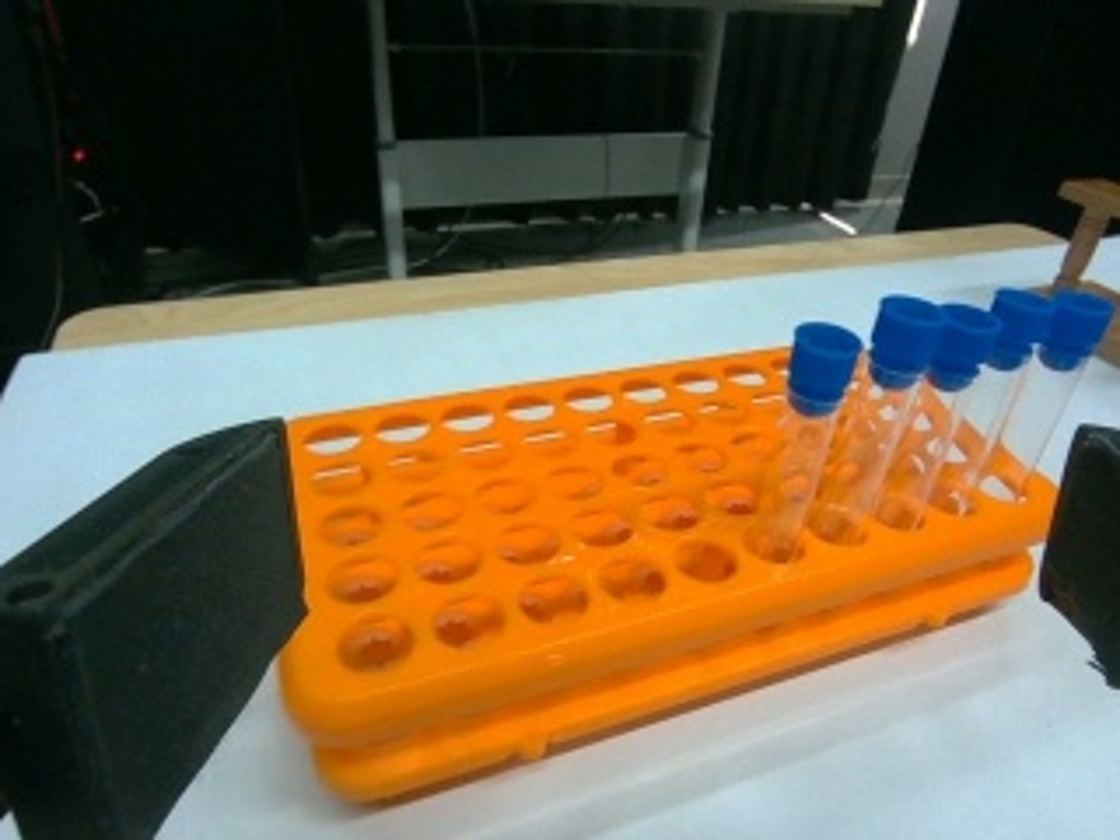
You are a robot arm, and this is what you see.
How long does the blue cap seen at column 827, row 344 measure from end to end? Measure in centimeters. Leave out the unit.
2.2
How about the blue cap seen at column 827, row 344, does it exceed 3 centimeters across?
No
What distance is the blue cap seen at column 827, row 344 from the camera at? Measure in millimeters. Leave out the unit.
182
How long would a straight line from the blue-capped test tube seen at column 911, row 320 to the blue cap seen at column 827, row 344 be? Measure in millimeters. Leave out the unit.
22
